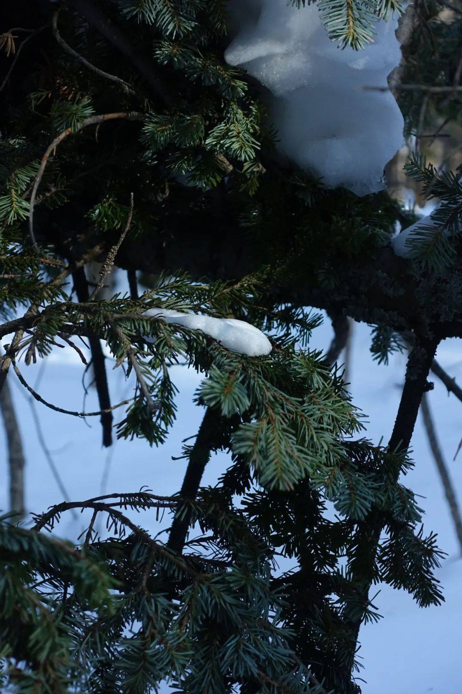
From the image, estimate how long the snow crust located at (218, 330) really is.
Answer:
roughly 12.2 centimetres
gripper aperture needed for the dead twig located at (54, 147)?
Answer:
roughly 0.6 centimetres
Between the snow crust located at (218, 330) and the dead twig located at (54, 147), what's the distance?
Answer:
roughly 23.5 centimetres
